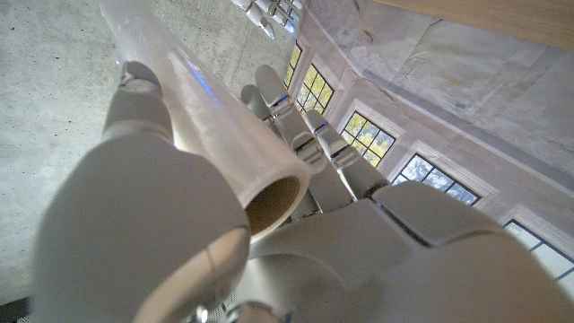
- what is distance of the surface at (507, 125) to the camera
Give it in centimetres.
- Around 45.0 centimetres.
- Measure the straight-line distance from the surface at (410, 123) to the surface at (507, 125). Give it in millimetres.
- Somewhere around 188 millimetres.
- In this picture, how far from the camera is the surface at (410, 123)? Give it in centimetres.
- Approximately 57.5 centimetres.
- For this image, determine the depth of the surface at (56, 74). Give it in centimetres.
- Estimated at 57.2 centimetres.
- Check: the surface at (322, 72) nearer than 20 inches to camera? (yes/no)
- No.
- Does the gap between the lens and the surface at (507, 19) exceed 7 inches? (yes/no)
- Yes.
